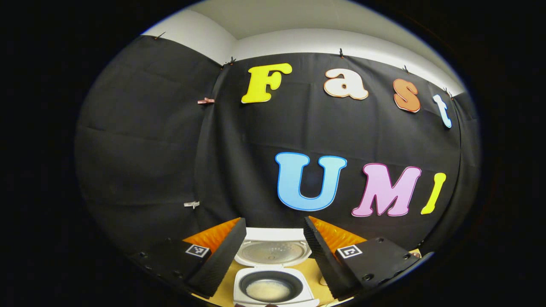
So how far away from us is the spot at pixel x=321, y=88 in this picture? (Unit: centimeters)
59.2
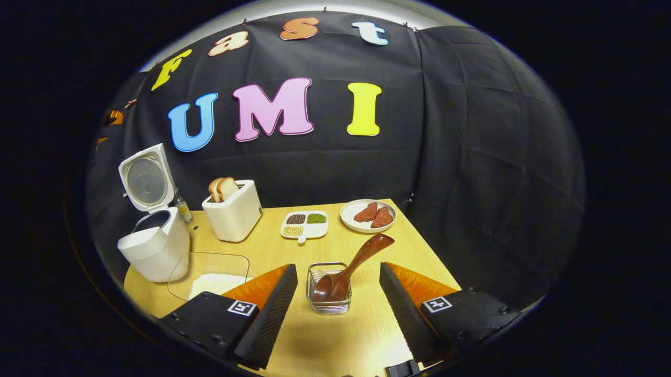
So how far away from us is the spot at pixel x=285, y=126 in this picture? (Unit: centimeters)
66.7
